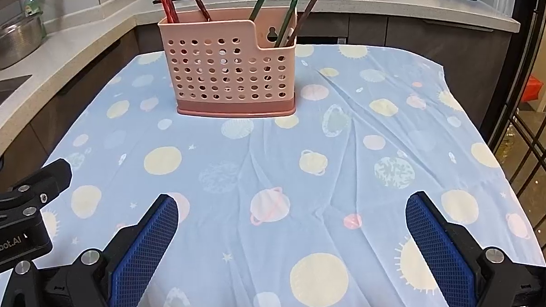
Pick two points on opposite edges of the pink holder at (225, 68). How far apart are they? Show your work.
Physical size ≈ 15.8 cm
Edges: (226, 9), (229, 117)
Size in pixels = √((229 − 226)² + (117 − 9)²) = 108 px
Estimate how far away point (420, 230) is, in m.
0.090
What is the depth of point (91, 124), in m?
0.394
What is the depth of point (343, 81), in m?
0.488
